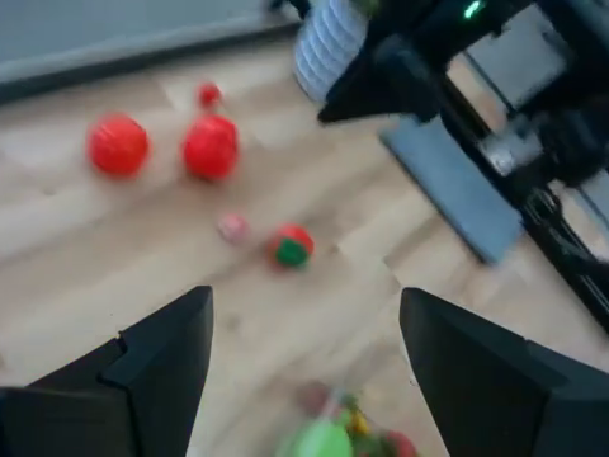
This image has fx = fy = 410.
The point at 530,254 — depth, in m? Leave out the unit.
0.638
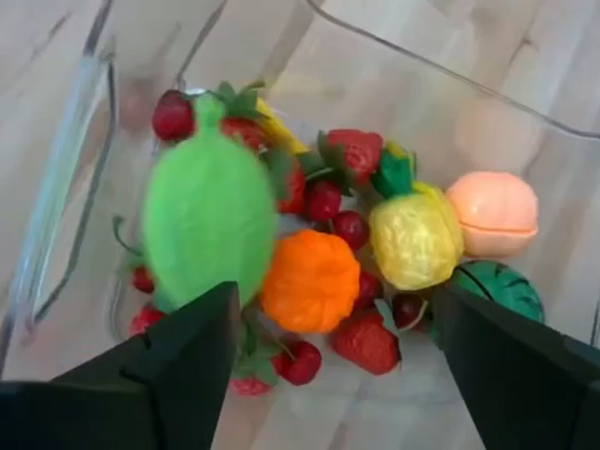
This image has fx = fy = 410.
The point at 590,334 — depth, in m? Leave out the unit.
0.309
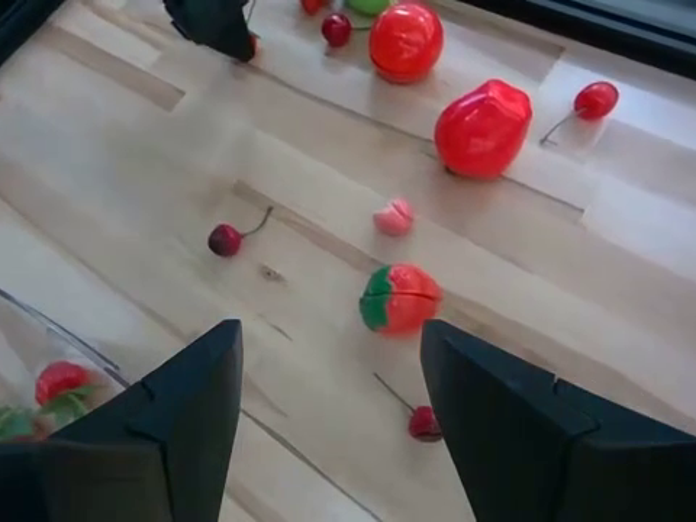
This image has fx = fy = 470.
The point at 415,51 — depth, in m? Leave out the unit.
0.347
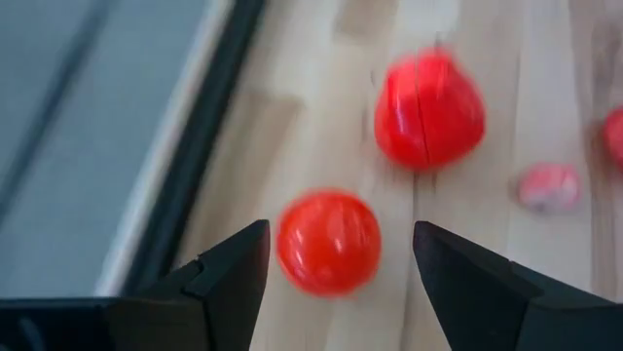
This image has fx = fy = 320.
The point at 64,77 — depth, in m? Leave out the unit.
0.237
